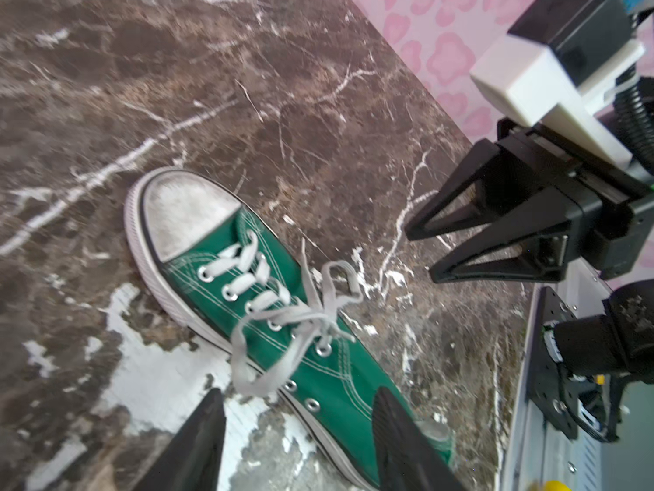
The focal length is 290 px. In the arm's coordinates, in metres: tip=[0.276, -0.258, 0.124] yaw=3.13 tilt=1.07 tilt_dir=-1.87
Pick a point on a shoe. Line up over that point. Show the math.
Shoe: at (222, 275)
Going straight down, the gripper lands at: (208, 415)
Error right in the picture ≈ -0.011 m, ignoring height (the point only appears right of the landing spot because of the viewpoint)
Error up in the picture ≈ 0.070 m
Picture right, in the arm's axes = (cos(yaw), sin(yaw)) = (cos(3.13), sin(3.13)) = (-1.000, 0.012)
Picture up, in the arm's axes = (-sin(yaw), cos(yaw)) = (-0.012, -1.000)
Move = error right × picture right + error up × picture up = -0.011 × (-1.000, 0.012) + 0.070 × (-0.012, -1.000) = (0.010, -0.070) m
Goal = tip + move = (0.276, -0.258) + (0.010, -0.070) = (0.286, -0.328) m
Length of the move = √(0.010² + (-0.070)²) = 0.071 m
Lined up before the move (within 0.02 m)? 0.071 ≥ 0.02, so no
